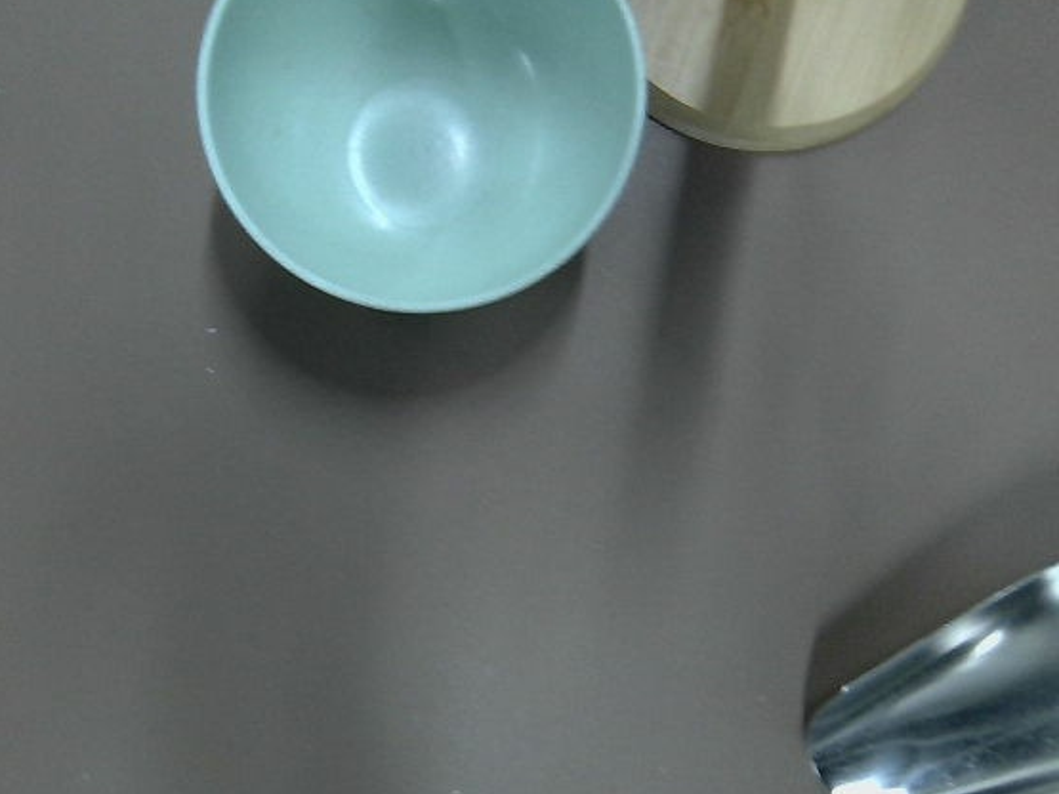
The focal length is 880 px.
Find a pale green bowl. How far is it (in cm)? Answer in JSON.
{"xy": [420, 142], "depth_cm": 31.5}
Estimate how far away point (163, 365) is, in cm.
31.6
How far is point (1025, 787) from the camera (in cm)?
29.1
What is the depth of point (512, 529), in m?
0.316
